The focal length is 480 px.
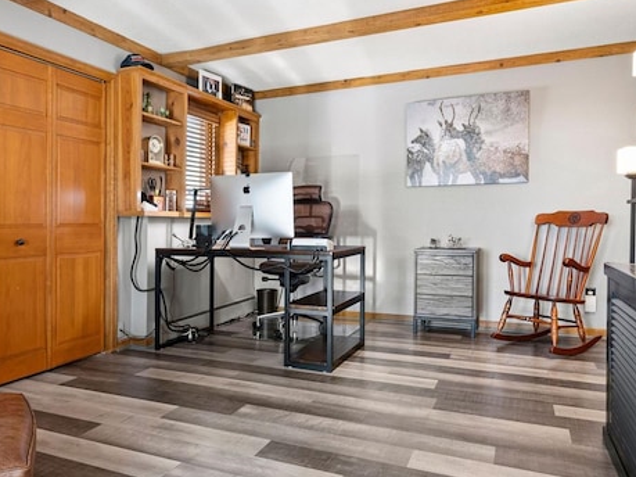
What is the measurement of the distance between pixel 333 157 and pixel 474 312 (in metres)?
2.15

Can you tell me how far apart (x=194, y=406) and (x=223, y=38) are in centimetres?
287

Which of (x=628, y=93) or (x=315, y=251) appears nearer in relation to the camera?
(x=315, y=251)

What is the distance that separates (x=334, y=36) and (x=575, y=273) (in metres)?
2.79

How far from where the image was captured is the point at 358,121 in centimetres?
512

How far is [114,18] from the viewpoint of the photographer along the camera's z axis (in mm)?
3435

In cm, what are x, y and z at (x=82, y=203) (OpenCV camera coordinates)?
(-176, -27, 352)

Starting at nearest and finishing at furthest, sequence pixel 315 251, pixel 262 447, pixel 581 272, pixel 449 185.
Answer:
pixel 262 447 → pixel 315 251 → pixel 581 272 → pixel 449 185

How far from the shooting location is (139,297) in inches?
154

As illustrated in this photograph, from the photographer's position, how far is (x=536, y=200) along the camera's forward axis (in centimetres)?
452

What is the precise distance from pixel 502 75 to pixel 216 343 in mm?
3571

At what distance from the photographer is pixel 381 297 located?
507cm

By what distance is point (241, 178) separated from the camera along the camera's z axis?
137 inches

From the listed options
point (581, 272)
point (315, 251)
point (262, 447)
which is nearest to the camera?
point (262, 447)

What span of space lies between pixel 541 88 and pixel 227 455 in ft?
13.5

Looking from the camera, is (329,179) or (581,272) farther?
(329,179)

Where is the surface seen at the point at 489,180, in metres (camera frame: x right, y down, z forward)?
(1.62, -0.55, 4.61)

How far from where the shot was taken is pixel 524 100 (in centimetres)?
448

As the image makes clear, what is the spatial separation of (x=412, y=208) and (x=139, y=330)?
2825 mm

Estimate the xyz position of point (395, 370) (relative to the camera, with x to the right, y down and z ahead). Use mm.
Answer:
(514, 880, 3276)

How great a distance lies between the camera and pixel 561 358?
3641mm

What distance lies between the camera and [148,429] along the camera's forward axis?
231 centimetres

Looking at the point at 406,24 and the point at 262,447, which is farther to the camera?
the point at 406,24
